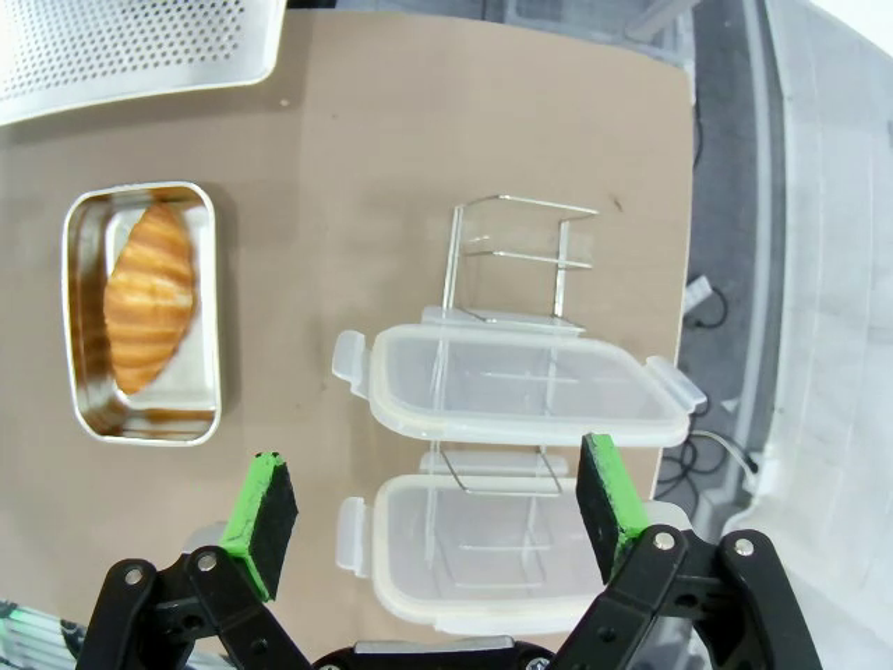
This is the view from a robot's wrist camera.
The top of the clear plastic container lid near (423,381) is 164 mm above the table.
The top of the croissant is 51 mm above the table.
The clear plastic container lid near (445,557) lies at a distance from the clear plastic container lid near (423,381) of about 124 mm.
